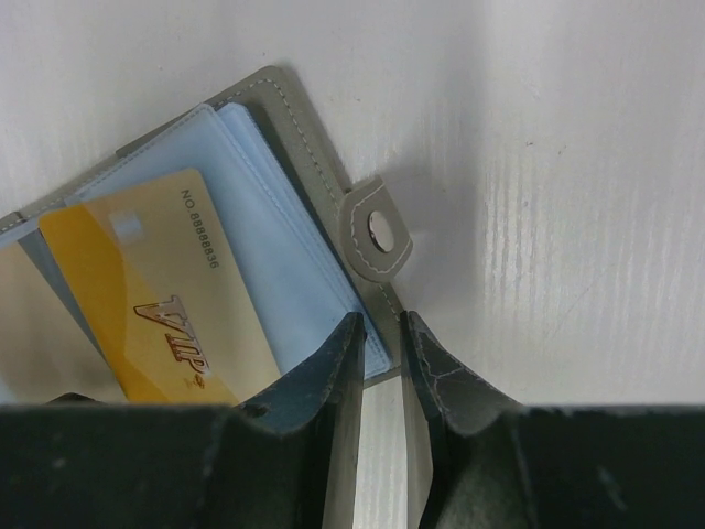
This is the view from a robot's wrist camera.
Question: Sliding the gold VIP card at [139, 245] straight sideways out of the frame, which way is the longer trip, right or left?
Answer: right

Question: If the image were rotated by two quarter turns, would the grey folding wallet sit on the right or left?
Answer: right

